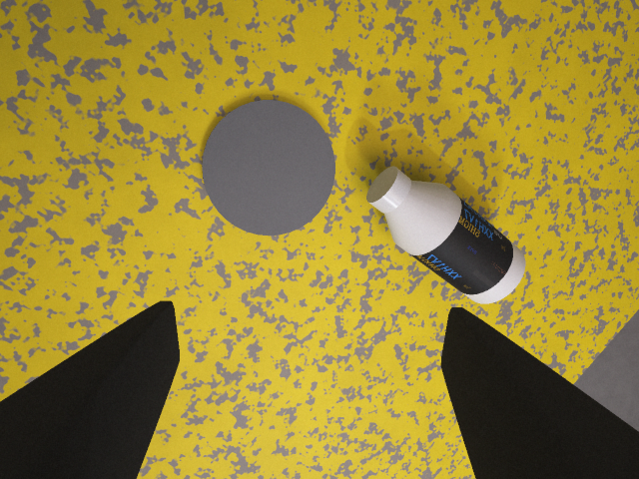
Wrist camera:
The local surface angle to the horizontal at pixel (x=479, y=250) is 3°.
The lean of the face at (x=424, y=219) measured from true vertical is 59°.
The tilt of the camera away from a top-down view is 21°.
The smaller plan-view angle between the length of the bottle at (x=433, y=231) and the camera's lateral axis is 36°.
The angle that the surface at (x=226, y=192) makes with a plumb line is 90°.
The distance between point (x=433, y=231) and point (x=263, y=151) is 12.5 cm.
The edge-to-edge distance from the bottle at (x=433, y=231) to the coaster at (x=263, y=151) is 2.5 cm.
